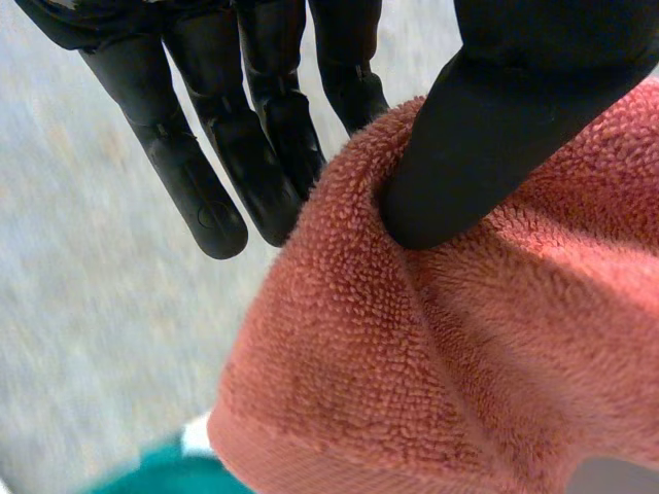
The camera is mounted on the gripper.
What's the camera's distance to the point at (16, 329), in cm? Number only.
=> 53.4
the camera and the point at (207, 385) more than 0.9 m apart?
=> nope
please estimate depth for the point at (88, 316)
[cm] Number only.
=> 55.5
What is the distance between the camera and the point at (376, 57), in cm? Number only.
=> 65.3
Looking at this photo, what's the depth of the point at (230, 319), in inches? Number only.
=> 23.8
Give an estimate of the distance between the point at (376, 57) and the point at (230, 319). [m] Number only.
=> 0.477
